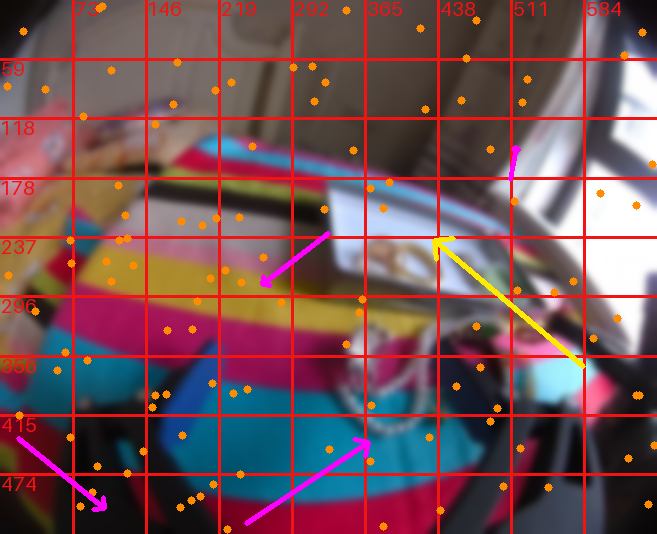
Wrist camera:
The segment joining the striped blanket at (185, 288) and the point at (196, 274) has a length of 15 mm.
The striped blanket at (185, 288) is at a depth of 159 mm.
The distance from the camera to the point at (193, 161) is 305 mm.
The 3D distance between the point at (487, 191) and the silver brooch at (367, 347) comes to 756 mm.
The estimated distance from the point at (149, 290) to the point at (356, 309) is 154 mm.
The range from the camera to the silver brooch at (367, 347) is 156 mm.
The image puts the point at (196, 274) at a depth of 171 mm.
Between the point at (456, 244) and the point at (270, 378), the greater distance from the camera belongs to the point at (456, 244).
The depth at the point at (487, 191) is 658 mm.
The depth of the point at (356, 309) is 190 mm.
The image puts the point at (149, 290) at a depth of 147 mm.
